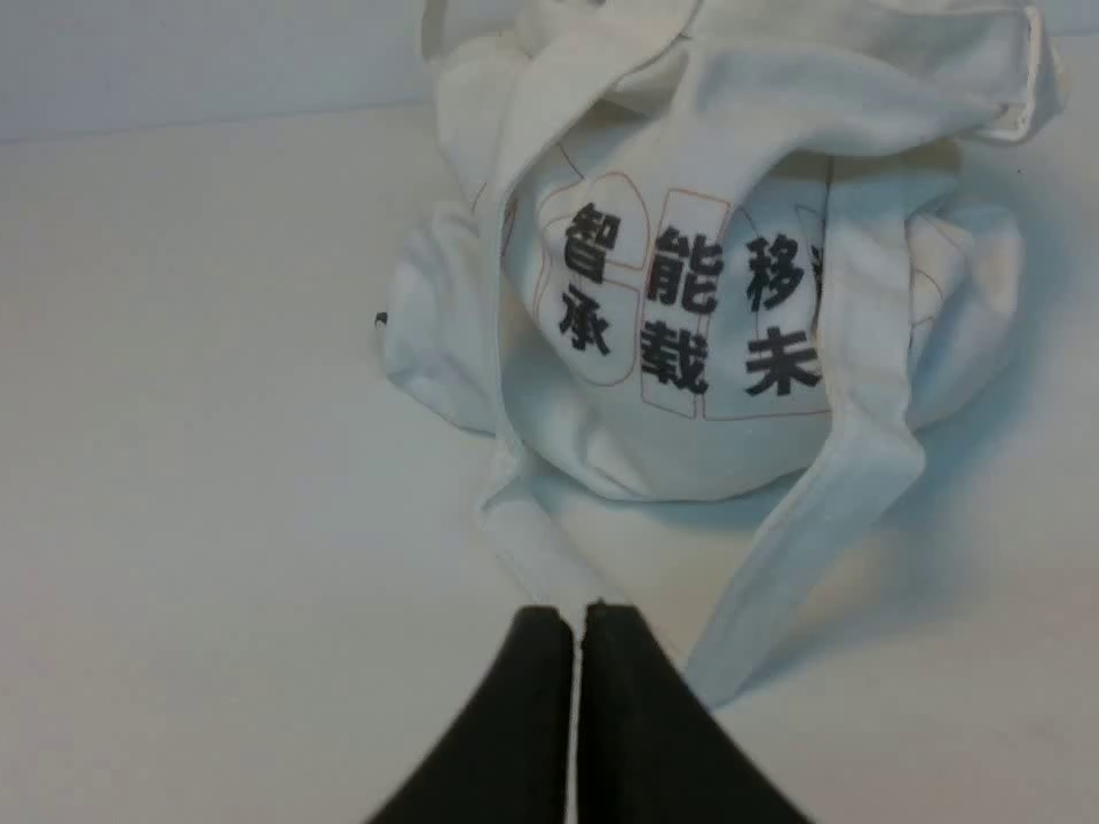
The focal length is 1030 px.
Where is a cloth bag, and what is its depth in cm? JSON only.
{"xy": [695, 278], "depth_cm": 24.3}
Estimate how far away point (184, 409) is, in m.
0.374
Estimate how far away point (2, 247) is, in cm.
45.8
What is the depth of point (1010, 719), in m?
0.270
